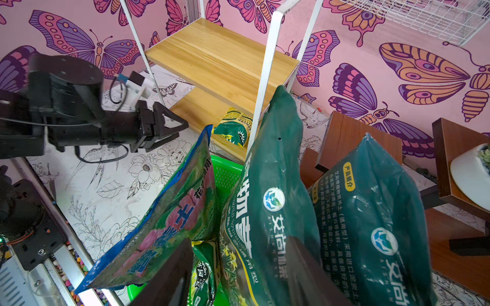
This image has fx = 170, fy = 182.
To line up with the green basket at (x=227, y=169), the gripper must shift left.
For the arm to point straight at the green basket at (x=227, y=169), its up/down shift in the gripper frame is 12.6 centimetres down.
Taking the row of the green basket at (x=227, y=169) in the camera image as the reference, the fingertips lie below it.
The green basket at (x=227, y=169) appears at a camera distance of 39.7 centimetres.
